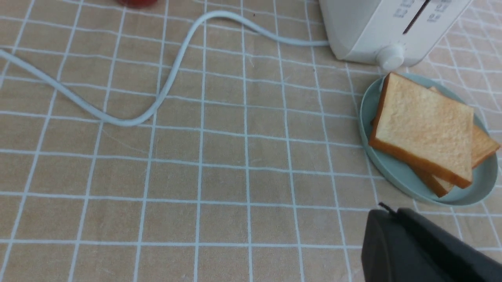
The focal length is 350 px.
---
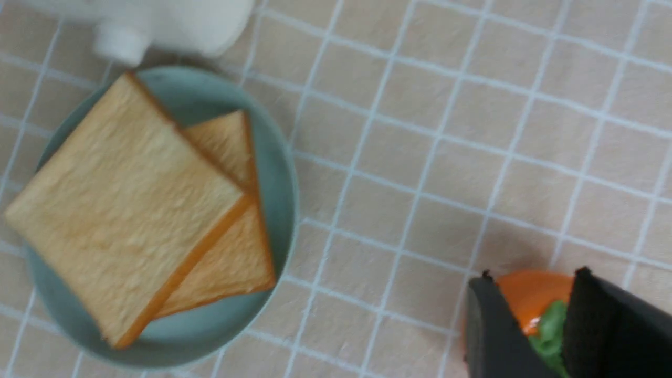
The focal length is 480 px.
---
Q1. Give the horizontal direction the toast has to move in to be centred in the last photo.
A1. right

